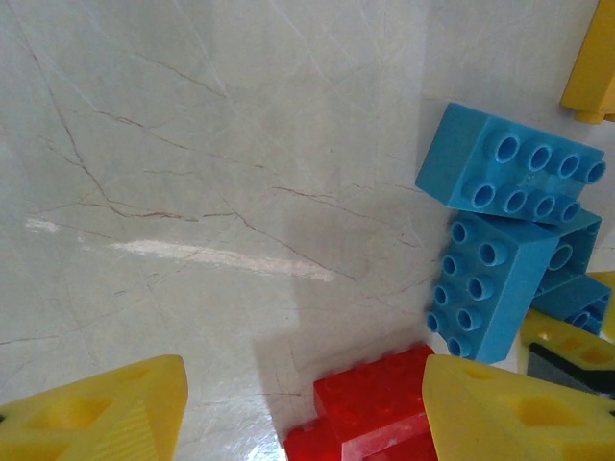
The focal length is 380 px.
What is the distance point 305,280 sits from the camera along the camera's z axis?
0.146 m

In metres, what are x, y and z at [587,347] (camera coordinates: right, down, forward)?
(0.122, 0.049, 0.160)

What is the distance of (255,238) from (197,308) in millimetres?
34

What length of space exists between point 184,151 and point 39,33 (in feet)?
0.134

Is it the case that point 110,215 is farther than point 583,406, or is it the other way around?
point 110,215

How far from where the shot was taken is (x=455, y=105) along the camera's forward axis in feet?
0.415

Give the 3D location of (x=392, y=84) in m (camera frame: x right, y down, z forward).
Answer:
(0.029, -0.047, 0.118)

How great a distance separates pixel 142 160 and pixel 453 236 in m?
0.119

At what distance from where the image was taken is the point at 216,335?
0.475ft

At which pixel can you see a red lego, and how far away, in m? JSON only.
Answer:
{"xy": [370, 408], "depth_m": 0.163}

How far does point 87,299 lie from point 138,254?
0.073ft

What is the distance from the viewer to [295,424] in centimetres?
19.0

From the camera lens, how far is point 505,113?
13.9 centimetres

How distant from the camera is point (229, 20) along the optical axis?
95 millimetres

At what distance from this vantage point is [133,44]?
0.298 feet

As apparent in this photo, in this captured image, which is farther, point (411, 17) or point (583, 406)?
point (411, 17)

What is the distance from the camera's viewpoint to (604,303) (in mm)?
175
